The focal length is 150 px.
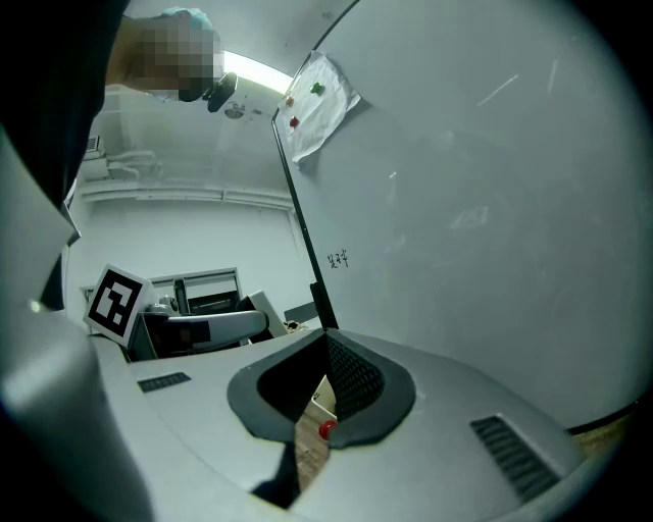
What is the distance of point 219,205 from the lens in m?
2.116

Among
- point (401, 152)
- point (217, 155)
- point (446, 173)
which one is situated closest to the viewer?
point (446, 173)

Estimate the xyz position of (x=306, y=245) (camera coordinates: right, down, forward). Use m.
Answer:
(-0.044, -0.029, 0.330)

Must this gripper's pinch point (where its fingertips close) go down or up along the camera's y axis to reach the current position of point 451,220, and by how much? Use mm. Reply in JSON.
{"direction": "up", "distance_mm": 91}

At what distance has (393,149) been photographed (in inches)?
6.29

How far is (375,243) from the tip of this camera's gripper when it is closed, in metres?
0.142

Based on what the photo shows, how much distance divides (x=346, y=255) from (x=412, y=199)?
0.129 metres

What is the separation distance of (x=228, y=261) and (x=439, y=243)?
240.2cm

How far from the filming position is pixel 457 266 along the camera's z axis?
0.129 metres

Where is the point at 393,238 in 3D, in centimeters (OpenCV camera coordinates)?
(8.3, -2.5, 18.3)

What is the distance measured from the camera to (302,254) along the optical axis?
2773mm

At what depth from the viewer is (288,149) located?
347 mm

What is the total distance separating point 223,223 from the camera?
2091 millimetres

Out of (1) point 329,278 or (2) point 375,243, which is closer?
(2) point 375,243

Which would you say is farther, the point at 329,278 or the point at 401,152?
the point at 329,278

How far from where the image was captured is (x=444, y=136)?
0.113 metres

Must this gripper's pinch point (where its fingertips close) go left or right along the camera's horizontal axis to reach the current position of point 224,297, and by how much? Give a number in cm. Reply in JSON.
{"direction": "left", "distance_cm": 141.9}

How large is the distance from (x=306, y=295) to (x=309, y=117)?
2507 mm

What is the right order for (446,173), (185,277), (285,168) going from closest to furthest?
1. (446,173)
2. (285,168)
3. (185,277)

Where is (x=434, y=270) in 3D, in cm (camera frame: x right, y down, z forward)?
(11.7, 1.3, 14.9)

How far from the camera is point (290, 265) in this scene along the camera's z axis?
2587mm

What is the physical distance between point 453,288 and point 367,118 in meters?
0.247

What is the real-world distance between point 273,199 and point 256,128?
1172 millimetres

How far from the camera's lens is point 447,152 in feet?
0.380

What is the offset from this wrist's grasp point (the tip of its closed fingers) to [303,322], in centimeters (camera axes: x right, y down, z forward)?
(-32.7, 87.4, 200.9)

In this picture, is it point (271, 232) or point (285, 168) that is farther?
point (271, 232)

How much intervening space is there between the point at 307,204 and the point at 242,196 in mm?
2400
